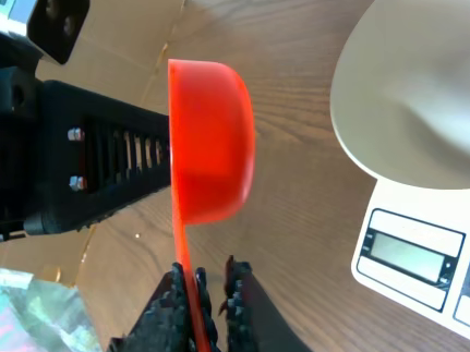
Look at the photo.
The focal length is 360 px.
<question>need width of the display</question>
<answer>approximately 0.019 m</answer>
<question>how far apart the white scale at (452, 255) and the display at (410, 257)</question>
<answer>approximately 0.027 m</answer>
